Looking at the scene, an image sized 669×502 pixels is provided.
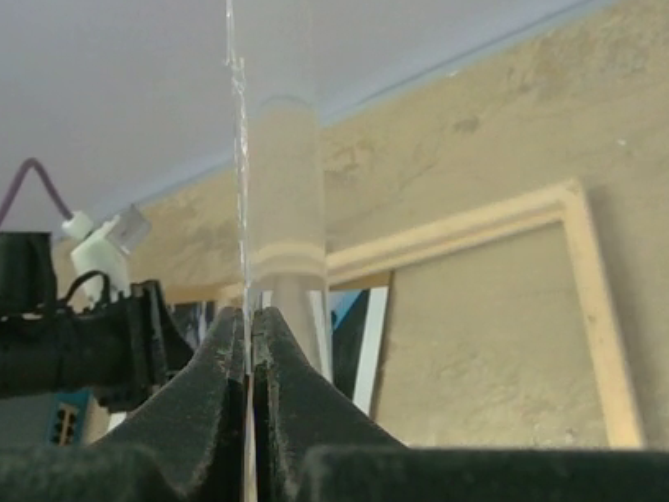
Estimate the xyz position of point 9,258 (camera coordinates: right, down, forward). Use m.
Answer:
(-0.222, 0.005, 0.464)

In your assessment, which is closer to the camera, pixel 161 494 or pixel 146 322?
pixel 161 494

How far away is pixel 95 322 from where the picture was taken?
1.697ft

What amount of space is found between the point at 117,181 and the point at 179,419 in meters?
0.829

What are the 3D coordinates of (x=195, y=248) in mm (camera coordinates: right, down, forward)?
(-154, -3, 775)

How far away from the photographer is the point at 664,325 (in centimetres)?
48.3

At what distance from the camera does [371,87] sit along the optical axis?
735mm

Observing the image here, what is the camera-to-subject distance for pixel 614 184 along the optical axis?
54.8cm

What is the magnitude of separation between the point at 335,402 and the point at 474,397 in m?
0.453

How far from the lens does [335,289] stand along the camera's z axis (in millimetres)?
637

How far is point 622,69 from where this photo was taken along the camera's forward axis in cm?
59.2

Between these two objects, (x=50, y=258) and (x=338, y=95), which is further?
(x=338, y=95)

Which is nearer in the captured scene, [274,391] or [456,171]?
[274,391]

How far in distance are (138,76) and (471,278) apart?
401 millimetres

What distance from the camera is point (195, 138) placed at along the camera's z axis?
2.648ft

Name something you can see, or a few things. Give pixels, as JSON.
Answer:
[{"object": "clear pane", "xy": [230, 40]}]

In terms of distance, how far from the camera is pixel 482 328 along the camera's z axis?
54.9 cm

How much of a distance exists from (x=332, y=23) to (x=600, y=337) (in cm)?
37.5
